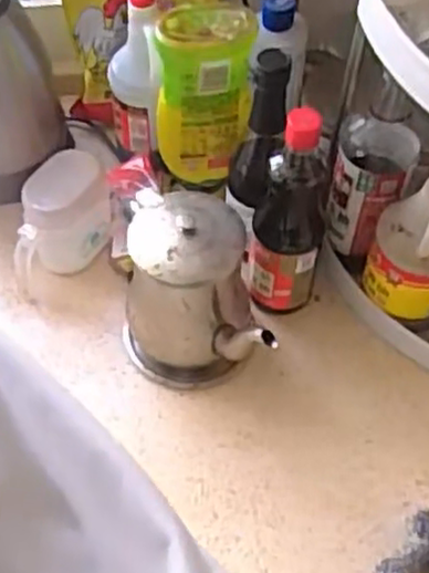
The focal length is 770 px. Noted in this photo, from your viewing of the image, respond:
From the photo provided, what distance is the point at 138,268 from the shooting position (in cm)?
66.2

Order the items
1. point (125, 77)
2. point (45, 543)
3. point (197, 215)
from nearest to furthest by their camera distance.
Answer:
1. point (45, 543)
2. point (197, 215)
3. point (125, 77)

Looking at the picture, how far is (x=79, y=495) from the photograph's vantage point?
0.917ft

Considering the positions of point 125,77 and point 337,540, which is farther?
point 125,77

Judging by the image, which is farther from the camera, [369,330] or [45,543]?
[369,330]

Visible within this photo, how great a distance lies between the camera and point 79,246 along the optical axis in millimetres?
806

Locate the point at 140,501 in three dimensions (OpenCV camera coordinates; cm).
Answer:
(-2.7, 7.8, 27.8)

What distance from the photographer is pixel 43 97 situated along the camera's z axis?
87.3 centimetres

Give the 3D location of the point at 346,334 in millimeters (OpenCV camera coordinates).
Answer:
(132, 49, 795)

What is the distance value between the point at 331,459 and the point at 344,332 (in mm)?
139

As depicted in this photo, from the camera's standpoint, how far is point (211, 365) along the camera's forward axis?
768mm

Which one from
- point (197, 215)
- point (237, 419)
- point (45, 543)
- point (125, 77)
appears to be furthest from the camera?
point (125, 77)

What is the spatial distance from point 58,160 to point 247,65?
22.0 cm

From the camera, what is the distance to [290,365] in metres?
0.772

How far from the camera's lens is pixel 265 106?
0.695 metres

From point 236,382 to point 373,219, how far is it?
20.3 centimetres

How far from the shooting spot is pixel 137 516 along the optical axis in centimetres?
27.6

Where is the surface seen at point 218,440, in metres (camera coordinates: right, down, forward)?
(0.003, 0.146, 0.729)

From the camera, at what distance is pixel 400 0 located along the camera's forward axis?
2.061 feet

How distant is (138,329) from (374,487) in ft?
0.841

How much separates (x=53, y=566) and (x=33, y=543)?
1.1cm

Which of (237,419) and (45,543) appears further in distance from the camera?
(237,419)

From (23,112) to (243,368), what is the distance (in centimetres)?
37.0
